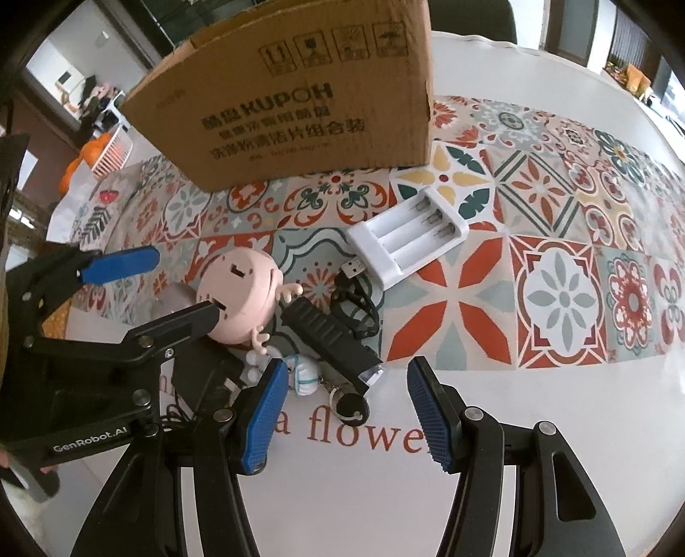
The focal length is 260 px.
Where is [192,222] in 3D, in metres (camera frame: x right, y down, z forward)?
(-0.162, -0.063, 0.248)

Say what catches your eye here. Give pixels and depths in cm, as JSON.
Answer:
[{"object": "black flashlight", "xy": [330, 343], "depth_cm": 14.3}]

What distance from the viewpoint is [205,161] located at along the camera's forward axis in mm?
201

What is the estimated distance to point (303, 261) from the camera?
197 millimetres

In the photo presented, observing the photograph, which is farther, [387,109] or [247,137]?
[247,137]

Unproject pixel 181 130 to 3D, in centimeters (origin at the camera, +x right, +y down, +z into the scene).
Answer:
(-12.9, -12.2, 16.0)

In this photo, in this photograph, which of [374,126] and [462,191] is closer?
[374,126]

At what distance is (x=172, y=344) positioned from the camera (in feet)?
0.313

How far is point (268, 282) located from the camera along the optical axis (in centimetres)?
16.1

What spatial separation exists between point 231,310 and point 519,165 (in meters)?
0.262

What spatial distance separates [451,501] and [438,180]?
23.9 centimetres

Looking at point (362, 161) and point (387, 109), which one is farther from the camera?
point (362, 161)

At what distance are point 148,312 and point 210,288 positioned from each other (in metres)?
0.131

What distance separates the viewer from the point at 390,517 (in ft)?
0.390

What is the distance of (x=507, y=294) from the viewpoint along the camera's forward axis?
15.3cm

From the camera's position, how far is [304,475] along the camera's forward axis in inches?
5.60

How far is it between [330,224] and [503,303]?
0.139 metres

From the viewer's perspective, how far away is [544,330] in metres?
0.138
